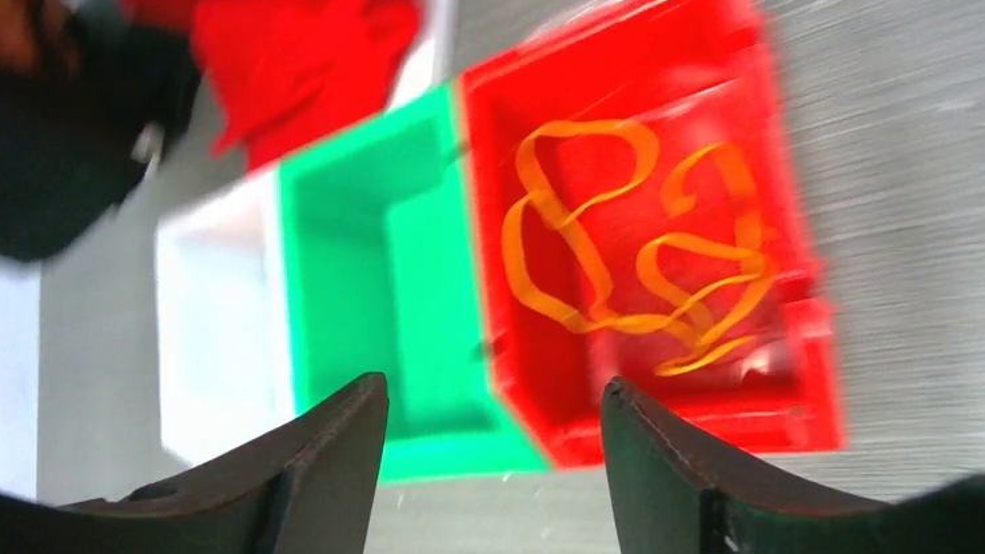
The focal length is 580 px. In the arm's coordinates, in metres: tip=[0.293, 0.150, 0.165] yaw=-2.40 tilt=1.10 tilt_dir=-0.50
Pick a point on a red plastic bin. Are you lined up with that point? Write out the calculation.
Red plastic bin: at (660, 63)
Going straight down, the gripper lands at: (660, 391)
Offset right in the image ≈ 0.019 m
Offset up in the image ≈ 0.137 m
Image right, in the arm's axes = (cos(yaw), sin(yaw)) = (cos(-2.40), sin(-2.40)) = (-0.737, -0.675)
Image up, in the arm's axes = (-sin(yaw), cos(yaw)) = (0.675, -0.737)
Move = offset right · image right + offset up · image up = 0.019 · (-0.737, -0.675) + 0.137 · (0.675, -0.737) = (0.078, -0.114) m
New position = tip + move = (0.293, 0.150) + (0.078, -0.114) = (0.371, 0.036) m
Distance to move = √(0.078² + (-0.114)²) = 0.138 m
Lined up (within 0.02 m)? 0.138 ≥ 0.02, so no
